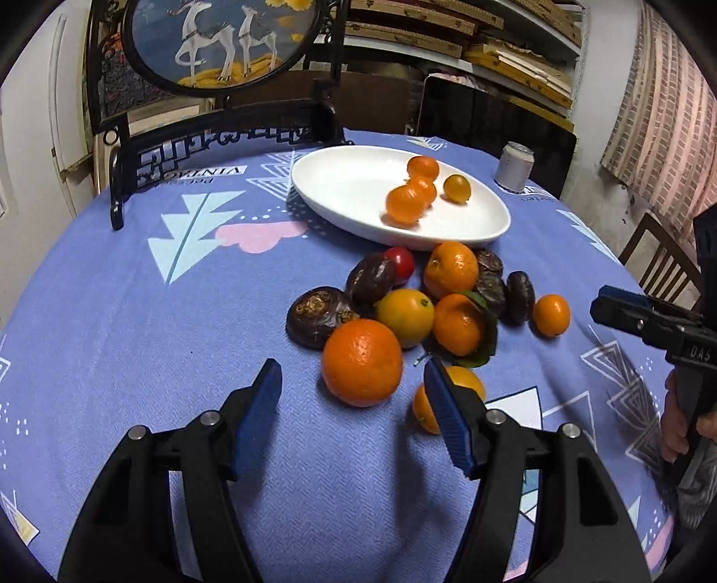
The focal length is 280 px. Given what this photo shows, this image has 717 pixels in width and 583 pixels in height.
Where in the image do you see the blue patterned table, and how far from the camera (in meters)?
(134, 337), 0.148 meters

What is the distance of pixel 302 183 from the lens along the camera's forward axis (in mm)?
271

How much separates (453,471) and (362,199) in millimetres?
279

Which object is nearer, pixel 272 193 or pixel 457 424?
pixel 457 424

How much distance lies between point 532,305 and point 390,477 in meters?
0.163

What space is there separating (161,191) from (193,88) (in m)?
0.153

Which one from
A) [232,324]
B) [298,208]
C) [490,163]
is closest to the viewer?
[232,324]

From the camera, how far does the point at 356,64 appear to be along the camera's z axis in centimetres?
88.5

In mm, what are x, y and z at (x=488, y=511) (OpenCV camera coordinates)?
(29, 48, 41)

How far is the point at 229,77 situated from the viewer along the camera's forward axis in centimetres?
27.2

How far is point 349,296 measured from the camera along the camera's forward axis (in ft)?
0.583

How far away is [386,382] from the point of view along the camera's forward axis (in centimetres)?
12.8

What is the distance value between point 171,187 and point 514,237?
46.8cm

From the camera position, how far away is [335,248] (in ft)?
0.792

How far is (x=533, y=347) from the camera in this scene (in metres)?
0.188

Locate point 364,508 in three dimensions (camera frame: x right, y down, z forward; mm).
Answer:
(5, 105, 104)

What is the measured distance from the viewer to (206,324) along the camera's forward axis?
0.550ft

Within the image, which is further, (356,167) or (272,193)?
(356,167)

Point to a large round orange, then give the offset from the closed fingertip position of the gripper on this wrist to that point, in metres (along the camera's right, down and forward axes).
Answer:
(362,363), offset (0.004, -0.002, -0.006)
